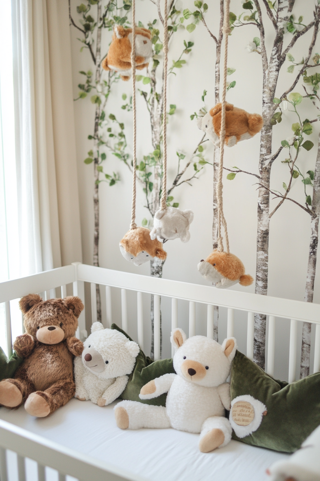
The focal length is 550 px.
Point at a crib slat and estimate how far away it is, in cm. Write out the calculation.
Position in the image: (156, 327)
Edge pixels: (156, 294), (156, 360)
Span in the image = 360 - 294 = 66 px
True span ≈ 21.0 cm
Depth = focal length · true span / span in the image = 550 · 21.0 / 66 = 175.0 cm
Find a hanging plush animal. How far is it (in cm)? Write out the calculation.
Position in the image: (233, 124)
Edge pixels: (197, 124), (263, 124)
Span in the image = 263 - 197 = 66 px
True span ≈ 16.6 cm
Depth = focal length · true span / span in the image = 550 · 16.6 / 66 = 138.3 cm
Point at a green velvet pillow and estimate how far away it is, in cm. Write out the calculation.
Position in the image: (145, 376)
Edge pixels: (115, 324), (149, 403)
Span in the image = √((149 - 115)² + (403 - 324)²) = 86 px
True span ≈ 25.3 cm
Depth = focal length · true span / span in the image = 550 · 25.3 / 86 = 161.8 cm
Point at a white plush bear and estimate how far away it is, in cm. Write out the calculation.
Position in the image: (188, 393)
Edge pixels: (138, 428), (235, 342)
Span in the image = √((235 - 138)² + (428 - 342)²) = 130 px
True span ≈ 35.4 cm
Depth = focal length · true span / span in the image = 550 · 35.4 / 130 = 149.8 cm
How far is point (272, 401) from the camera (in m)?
1.415
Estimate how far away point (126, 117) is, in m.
1.929
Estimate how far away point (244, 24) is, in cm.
163.0
